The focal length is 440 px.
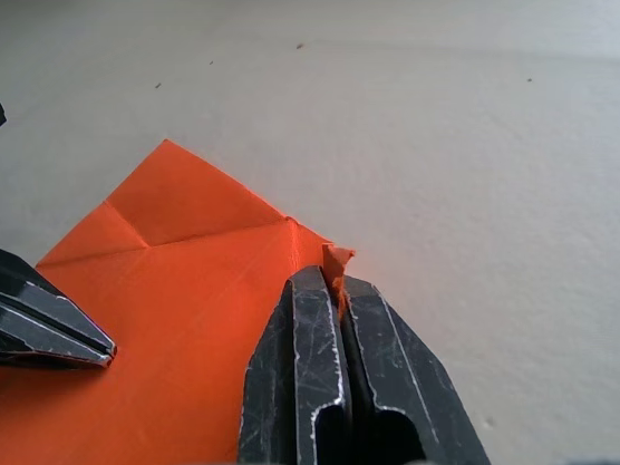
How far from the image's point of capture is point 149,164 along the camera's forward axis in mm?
169

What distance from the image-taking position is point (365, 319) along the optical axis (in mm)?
76

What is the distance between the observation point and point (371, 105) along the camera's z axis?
159 mm

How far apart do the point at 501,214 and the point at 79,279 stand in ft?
0.43

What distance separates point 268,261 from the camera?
0.12 meters

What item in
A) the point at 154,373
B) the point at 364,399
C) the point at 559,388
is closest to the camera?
the point at 364,399

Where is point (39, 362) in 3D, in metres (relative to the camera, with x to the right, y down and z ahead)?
(-0.078, 0.038, 0.122)

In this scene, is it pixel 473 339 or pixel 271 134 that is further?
pixel 271 134

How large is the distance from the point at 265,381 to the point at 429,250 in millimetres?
67

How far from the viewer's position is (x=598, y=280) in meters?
0.10

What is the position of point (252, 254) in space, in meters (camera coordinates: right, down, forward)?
(-0.017, 0.006, 0.125)

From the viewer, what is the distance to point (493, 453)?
3.41 inches

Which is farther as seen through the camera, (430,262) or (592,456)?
(430,262)

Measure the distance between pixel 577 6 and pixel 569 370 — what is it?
135 millimetres

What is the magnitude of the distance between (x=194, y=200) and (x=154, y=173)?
0.03 metres

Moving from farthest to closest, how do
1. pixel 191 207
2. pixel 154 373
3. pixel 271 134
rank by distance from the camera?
pixel 271 134
pixel 191 207
pixel 154 373

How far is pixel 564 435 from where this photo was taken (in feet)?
0.28

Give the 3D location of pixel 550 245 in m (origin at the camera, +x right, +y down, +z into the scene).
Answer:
(0.059, 0.003, 0.108)

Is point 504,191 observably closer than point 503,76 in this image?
Yes

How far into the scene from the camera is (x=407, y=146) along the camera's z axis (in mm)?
142

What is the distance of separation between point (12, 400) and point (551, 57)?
0.20 m

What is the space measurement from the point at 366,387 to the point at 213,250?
0.259 feet

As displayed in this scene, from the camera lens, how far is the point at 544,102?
0.14m
